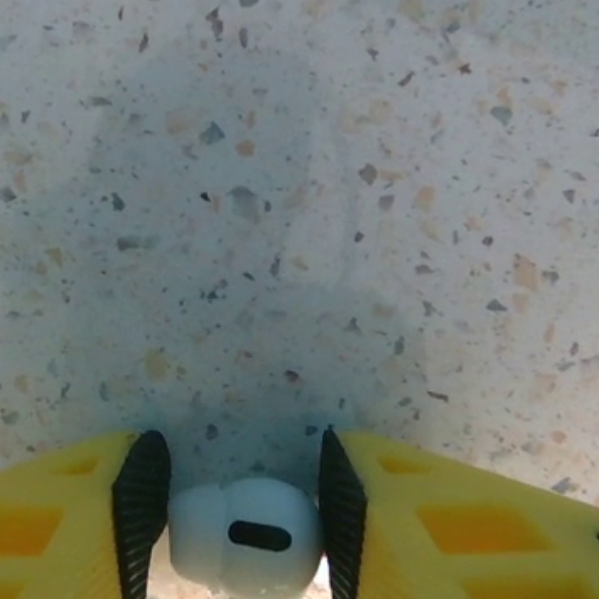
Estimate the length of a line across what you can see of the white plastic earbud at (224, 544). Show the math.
True size ≈ 1.9 cm
Opposite edges: (171, 549), (319, 537)
Apparent size = √((319 − 171)² + (549 − 537)²) = 148 px
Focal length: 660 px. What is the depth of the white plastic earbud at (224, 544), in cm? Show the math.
Distance = focal length × true size / apparent size = 660 × 1.9 / 148 = 8.5 cm
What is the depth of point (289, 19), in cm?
8.7
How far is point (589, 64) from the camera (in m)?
0.09
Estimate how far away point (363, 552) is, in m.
0.07
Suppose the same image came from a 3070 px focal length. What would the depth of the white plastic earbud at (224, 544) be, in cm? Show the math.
Distance = focal length × true size / apparent size = 3070 × 1.9 / 148 = 39.4 cm
